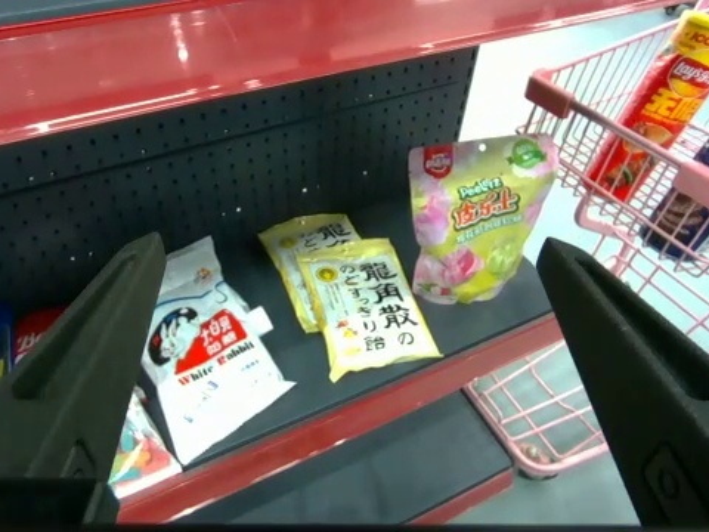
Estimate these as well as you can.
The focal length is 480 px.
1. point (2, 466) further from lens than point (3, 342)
no
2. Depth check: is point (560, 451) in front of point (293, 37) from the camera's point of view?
no
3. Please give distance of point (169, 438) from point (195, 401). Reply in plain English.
Point (195, 401) lies at a distance from point (169, 438) of about 4.4 cm.
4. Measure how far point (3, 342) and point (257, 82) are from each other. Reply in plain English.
Point (257, 82) lies at a distance from point (3, 342) of about 49.2 cm.
